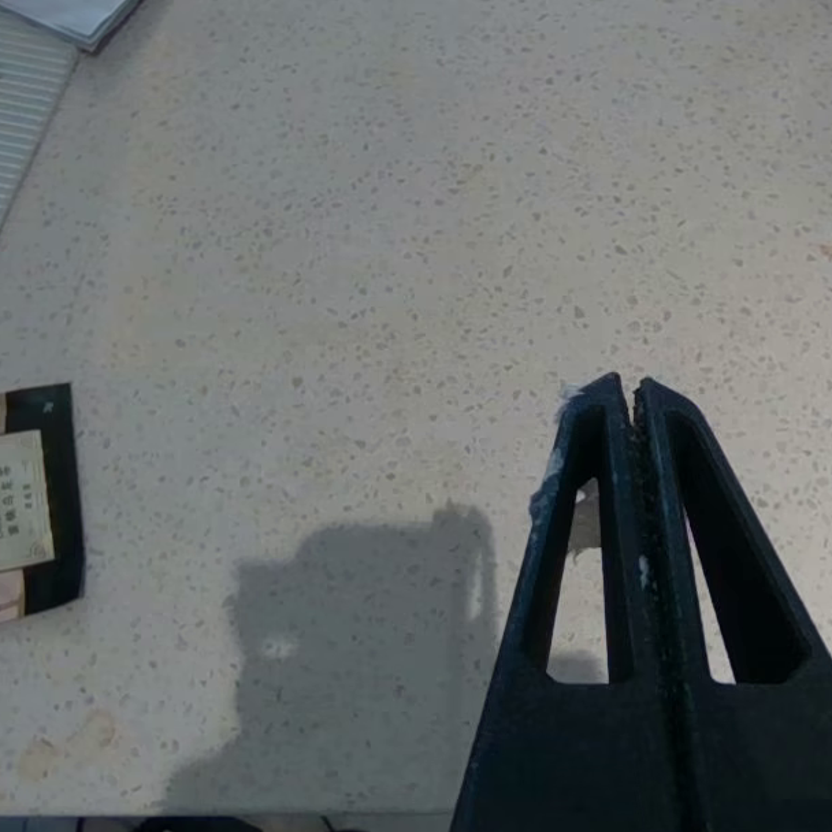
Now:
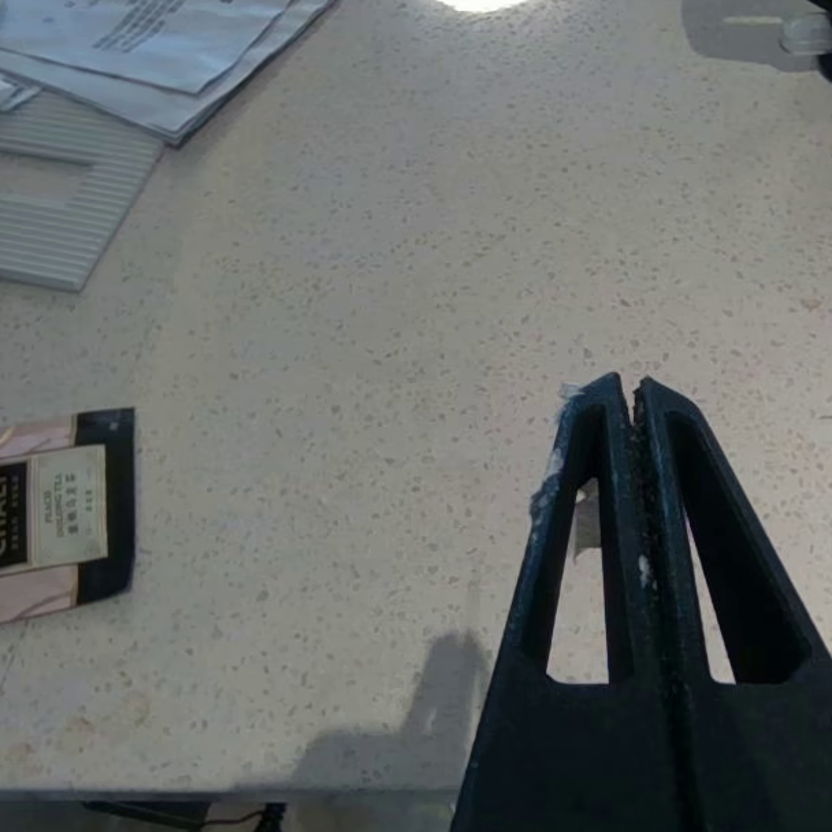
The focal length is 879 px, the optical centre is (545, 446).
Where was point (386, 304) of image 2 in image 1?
[348, 254]
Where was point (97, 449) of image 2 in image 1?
[32, 436]
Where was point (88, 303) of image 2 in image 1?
[6, 253]
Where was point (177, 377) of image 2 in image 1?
[115, 345]
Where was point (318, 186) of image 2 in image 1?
[262, 104]
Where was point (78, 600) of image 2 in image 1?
[27, 609]
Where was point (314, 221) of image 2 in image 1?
[260, 149]
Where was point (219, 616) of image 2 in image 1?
[182, 625]
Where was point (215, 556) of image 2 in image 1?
[173, 556]
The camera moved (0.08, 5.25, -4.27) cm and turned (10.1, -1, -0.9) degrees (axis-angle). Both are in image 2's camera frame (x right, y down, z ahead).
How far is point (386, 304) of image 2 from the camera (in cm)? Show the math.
In image 1: (348, 254)
Lens distortion: small
Without the rotation = (348, 254) rotated by (-10.1, 1, 0.9) degrees = (370, 409)
Shift in y = 409 - 304 = 105 px
Pixels from centre = 409 - 446 = -37 px
Depth = (focal length * move down - pixels from centre * move ahead) / shift = (879 * 5.25 - (-37) * (-4.27)) / 105 = (4614.75 - 157.99) / 105 = 4456.76 / 105 = 42.4 cm
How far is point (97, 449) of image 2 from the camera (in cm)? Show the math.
In image 1: (32, 436)
Lens distortion: small
Without the rotation = (32, 436) rotated by (-10.1, 1, 0.9) degrees = (45, 584)
Shift in y = 584 - 449 = 135 px
Pixels from centre = 584 - 446 = 138 px
Depth = (focal length * move down - pixels from centre * move ahead) / shift = (879 * 5.25 - 138 * (-4.27)) / 135 = (4614.75 - (-589.26)) / 135 = 5204.01 / 135 = 38.5 cm
